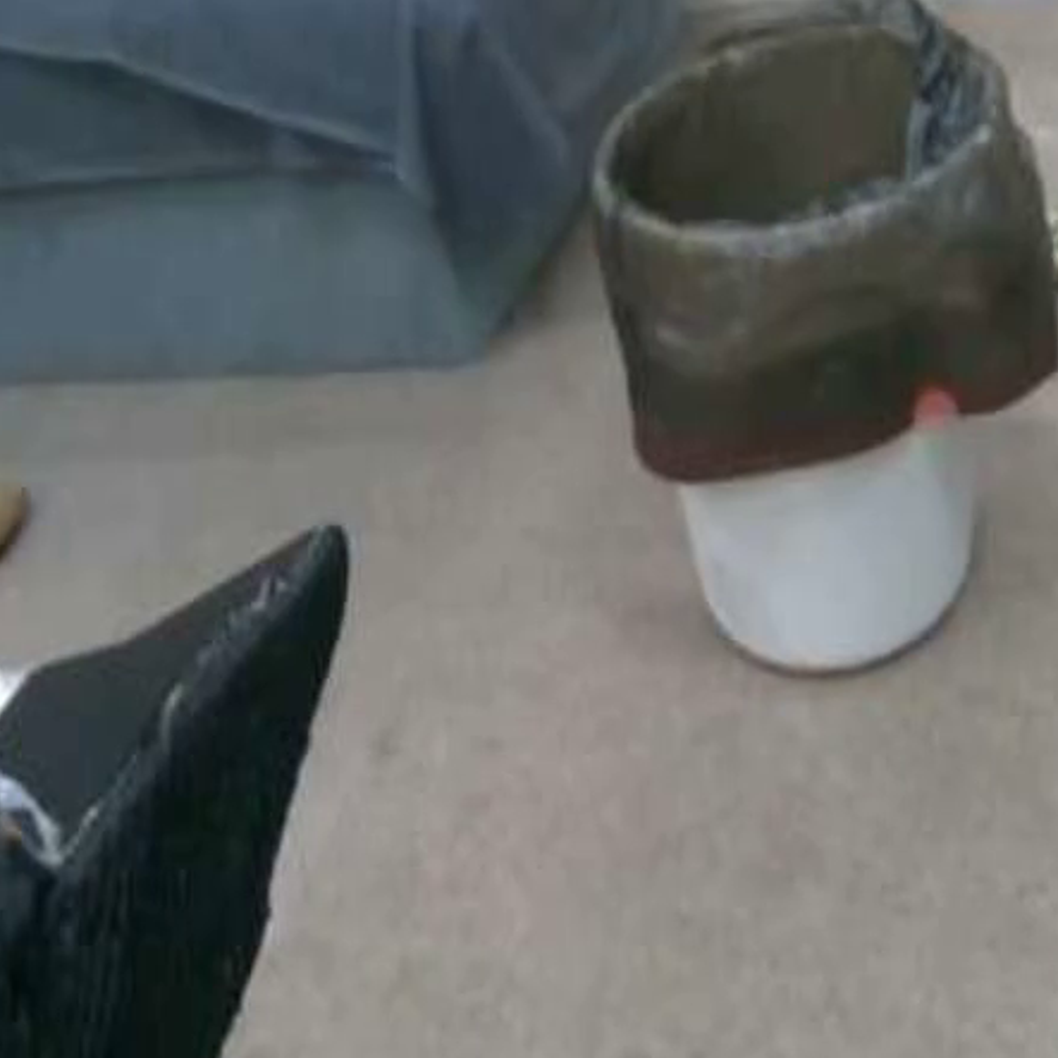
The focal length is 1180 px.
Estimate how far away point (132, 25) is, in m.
1.08
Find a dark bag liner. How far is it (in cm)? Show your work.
Location: (825, 232)
Edges: (605, 276), (1041, 190)
Apparent size = sqrt((1041 - 605)^2 + (276 - 190)^2) = 444 px
Actual size ≈ 25.9 cm
Distance = focal length * actual size / apparent size = 1180 * 25.9 / 444 = 68.8 cm
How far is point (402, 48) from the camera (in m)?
1.01
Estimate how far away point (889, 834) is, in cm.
69.9
